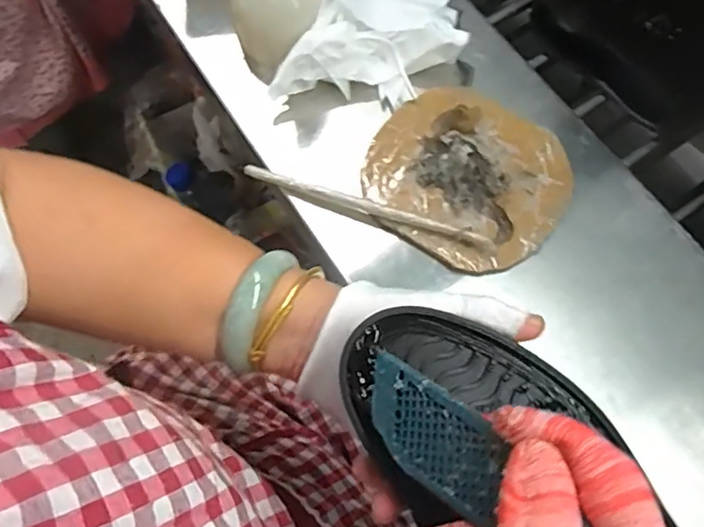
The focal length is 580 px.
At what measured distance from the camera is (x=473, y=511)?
20.6cm

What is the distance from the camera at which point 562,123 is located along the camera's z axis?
1.558 feet

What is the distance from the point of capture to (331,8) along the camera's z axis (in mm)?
464

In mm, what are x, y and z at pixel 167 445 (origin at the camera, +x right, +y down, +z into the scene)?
(-71, 70, 231)

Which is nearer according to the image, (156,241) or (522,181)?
(156,241)

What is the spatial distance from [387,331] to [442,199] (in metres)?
0.200

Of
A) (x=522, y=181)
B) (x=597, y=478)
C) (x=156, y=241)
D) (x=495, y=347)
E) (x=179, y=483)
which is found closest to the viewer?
(x=597, y=478)

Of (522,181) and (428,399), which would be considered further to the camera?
(522,181)

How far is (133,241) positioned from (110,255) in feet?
0.043

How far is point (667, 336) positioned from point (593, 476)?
284mm

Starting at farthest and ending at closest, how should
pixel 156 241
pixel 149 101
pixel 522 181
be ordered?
pixel 149 101
pixel 522 181
pixel 156 241

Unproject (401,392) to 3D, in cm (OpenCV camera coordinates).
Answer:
(2.1, 5.4, 24.3)

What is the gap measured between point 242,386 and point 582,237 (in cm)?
30.6

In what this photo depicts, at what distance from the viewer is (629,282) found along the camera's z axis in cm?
42.5

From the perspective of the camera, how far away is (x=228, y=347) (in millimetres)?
307

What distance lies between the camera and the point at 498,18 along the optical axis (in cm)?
56.8

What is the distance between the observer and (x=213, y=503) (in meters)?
0.236

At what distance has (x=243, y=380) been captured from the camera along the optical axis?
51.1 cm

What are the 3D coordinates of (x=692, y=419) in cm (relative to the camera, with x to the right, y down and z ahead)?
(23.2, 10.6, 38.5)

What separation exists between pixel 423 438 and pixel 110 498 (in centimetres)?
11.3

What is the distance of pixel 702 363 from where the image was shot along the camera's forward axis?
40.0cm

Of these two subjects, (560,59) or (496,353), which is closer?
(496,353)

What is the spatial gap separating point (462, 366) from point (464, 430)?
5.5 cm
